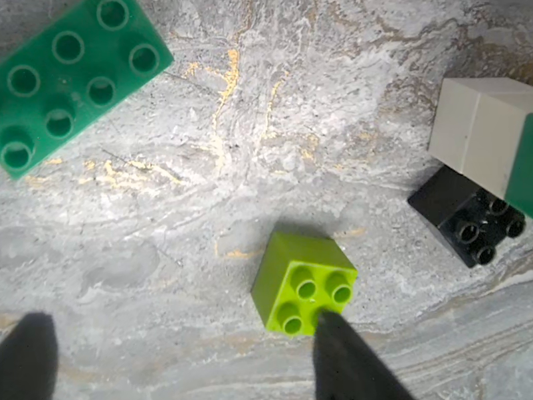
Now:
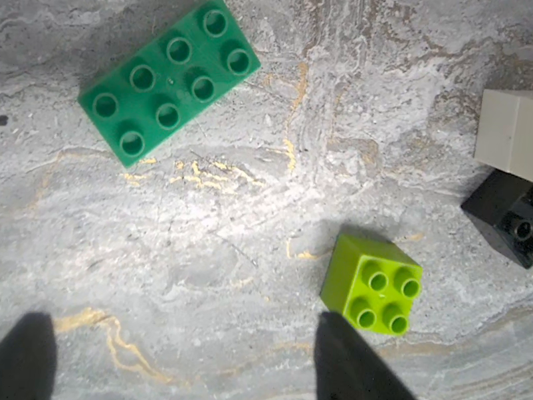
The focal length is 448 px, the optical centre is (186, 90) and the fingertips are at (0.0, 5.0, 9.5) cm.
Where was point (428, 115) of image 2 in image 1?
[377, 106]
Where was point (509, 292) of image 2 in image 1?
[452, 282]
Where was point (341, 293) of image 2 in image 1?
[270, 298]
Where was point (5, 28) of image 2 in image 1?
out of view
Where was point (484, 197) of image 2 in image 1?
[433, 194]
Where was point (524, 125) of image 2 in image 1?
[481, 126]
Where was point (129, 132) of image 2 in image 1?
[13, 142]
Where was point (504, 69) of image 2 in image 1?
[466, 54]
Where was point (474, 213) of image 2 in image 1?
[420, 210]
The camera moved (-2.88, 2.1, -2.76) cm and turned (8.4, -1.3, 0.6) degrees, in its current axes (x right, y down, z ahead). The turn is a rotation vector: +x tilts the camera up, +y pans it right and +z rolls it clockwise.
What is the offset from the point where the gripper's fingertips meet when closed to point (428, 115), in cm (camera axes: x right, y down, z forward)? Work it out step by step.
Same point in image 1: (377, 106)
Lens distortion: small
With the camera's turn undone = (377, 106) rotated by (-8.4, 1.3, -0.6) degrees = (393, 171)
Disparity in y = 171 - 115 = 56 px
Pixels from centre = 171 - 90 = 81 px
Depth = (focal length * move down - pixels from centre * move ahead) / disparity = (448 * 2.1 - 81 * (-2.76)) / 56 = (940.8 - (-223.56)) / 56 = 1164.36 / 56 = 20.8 cm
Right of the camera = (x - centre x) * depth / focal length = (428 - 186) * 20.8 / 448 = 11.2 cm
Down from the camera = (y - centre y) * depth / focal length = (115 - 90) * 20.8 / 448 = 1.2 cm
From the fingertips = (right, down, depth) - fingertips = (11.2, 1.2, 20.8) - (0.0, 5.0, 9.5) = (11.2, -3.8, 11.3) cm
Between the fingers? no
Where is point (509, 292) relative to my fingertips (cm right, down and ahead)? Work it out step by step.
Same point in image 1: (452, 282)
Lens distortion: small
With the camera's turn undone = (452, 282) rotated by (-8.4, 1.3, -0.6) degrees = (490, 366)
Disparity in y = 366 - 292 = 74 px
Pixels from centre = 366 - 90 = 276 px
Depth = (focal length * move down - pixels from centre * move ahead) / disparity = (448 * 2.1 - 276 * (-2.76)) / 74 = (940.8 - (-761.76)) / 74 = 1702.56 / 74 = 23.0 cm
Right of the camera: about 16.6 cm
Down from the camera: about 9.8 cm
From the fingertips = (right, down, depth) - fingertips = (16.6, 9.8, 23.0) - (0.0, 5.0, 9.5) = (16.6, 4.8, 13.5) cm
Between the fingers? no
